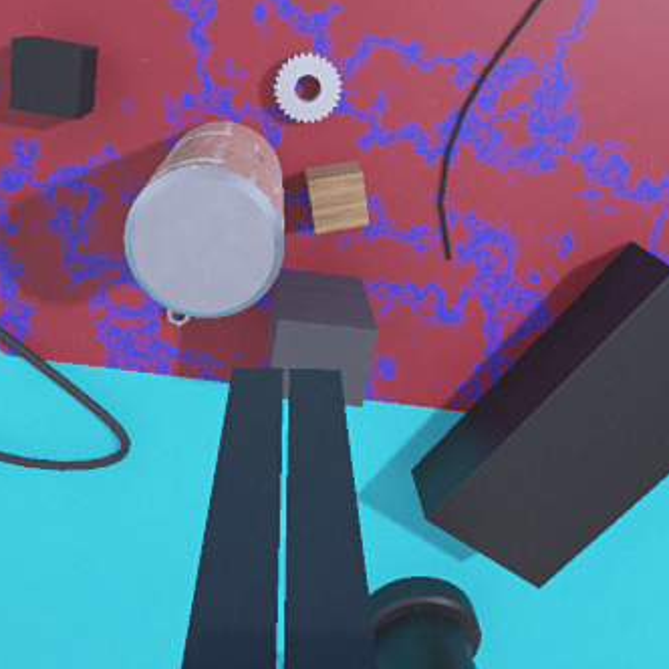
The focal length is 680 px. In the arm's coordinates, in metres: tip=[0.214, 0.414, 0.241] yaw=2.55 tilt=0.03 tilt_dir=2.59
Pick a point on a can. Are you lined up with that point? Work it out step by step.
Can: pixel (210, 222)
Where the gripper would land: (278, 119)
Offset right in the image ≈ -0.027 m
Offset up in the image ≈ -0.022 m
Image right, in the arm's axes = (cos(yaw), sin(yaw)) = (cos(2.55), sin(2.55)) = (-0.830, 0.558)
Image up, in the arm's axes = (-sin(yaw), cos(yaw)) = (-0.558, -0.830)
Move = offset right × image right + offset up × image up = -0.027 × (-0.830, 0.558) + (-0.022) × (-0.558, -0.830) = (0.035, 0.003) m
New position = tip + move = (0.214, 0.414) + (0.035, 0.003) = (0.249, 0.417) m
Length of the move = √(0.035² + 0.003²) = 0.035 m
Lined up (within 0.02 m)? 0.035 ≥ 0.02, so no
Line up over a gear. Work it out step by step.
Gear: pixel (307, 105)
Where the gripper would land: (278, 119)
Offset right in the image ≈ 0.015 m
Offset up in the image ≈ 0.009 m
Image right, in the arm's axes = (cos(yaw), sin(yaw)) = (cos(2.55), sin(2.55)) = (-0.830, 0.558)
Image up, in the arm's axes = (-sin(yaw), cos(yaw)) = (-0.558, -0.830)
Move = offset right × image right + offset up × image up = 0.015 × (-0.830, 0.558) + 0.009 × (-0.558, -0.830) = (-0.017, 0.001) m
New position = tip + move = (0.214, 0.414) + (-0.017, 0.001) = (0.197, 0.415) m
Length of the move = √((-0.017)² + 0.001²) = 0.017 m
Lined up before the move (within 0.02 m)? 0.017 < 0.02, so yes
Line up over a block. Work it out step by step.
Block: pixel (323, 329)
Where the gripper would land: (278, 119)
Offset right in the image ≈ 0.023 m
Offset up in the image ≈ -0.094 m
Image right, in the arm's axes = (cos(yaw), sin(yaw)) = (cos(2.55), sin(2.55)) = (-0.830, 0.558)
Image up, in the arm's axes = (-sin(yaw), cos(yaw)) = (-0.558, -0.830)
Move = offset right × image right + offset up × image up = 0.023 × (-0.830, 0.558) + (-0.094) × (-0.558, -0.830) = (0.033, 0.091) m
New position = tip + move = (0.214, 0.414) + (0.033, 0.091) = (0.247, 0.505) m
Length of the move = √(0.033² + 0.091²) = 0.097 m
Lined up before the move (within 0.02 m)? 0.097 ≥ 0.02, so no
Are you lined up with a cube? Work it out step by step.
Cube: pixel (337, 196)
Where the gripper would land: (278, 119)
Offset right in the image ≈ 0.032 m
Offset up in the image ≈ -0.035 m
Image right, in the arm's axes = (cos(yaw), sin(yaw)) = (cos(2.55), sin(2.55)) = (-0.830, 0.558)
Image up, in the arm's axes = (-sin(yaw), cos(yaw)) = (-0.558, -0.830)
Move = offset right × image right + offset up × image up = 0.032 × (-0.830, 0.558) + (-0.035) × (-0.558, -0.830) = (-0.007, 0.047) m
New position = tip + move = (0.214, 0.414) + (-0.007, 0.047) = (0.207, 0.461) m
Length of the move = √((-0.007)² + 0.047²) = 0.048 m
Lined up (within 0.02 m)? 0.048 ≥ 0.02, so no
